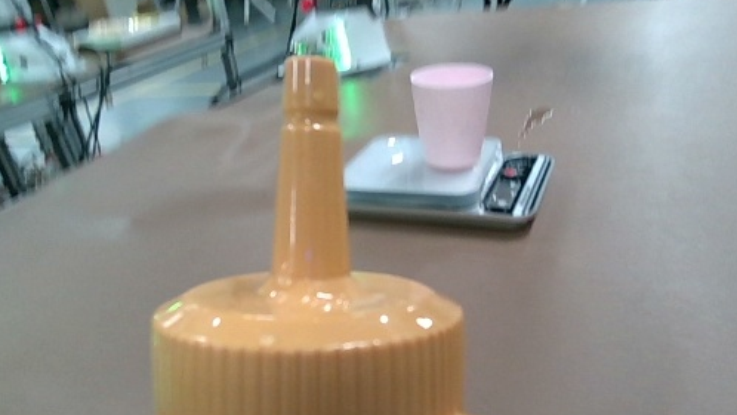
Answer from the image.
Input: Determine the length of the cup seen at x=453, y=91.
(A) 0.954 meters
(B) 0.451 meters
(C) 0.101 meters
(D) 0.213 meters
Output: C
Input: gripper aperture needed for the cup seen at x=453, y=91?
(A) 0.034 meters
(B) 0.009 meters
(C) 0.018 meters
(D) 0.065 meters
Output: D
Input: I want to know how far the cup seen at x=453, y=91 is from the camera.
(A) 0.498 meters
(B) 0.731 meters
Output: A
